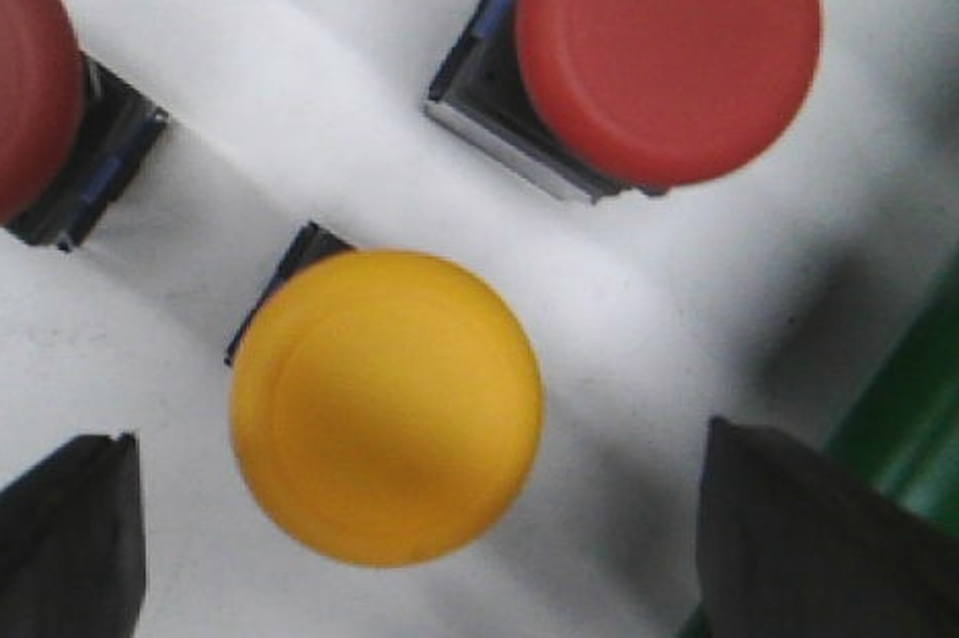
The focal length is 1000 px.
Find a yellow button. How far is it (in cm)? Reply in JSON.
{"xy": [385, 376], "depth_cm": 11.9}
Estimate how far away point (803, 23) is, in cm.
12.4
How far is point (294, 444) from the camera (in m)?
0.118
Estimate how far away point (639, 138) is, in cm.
12.3
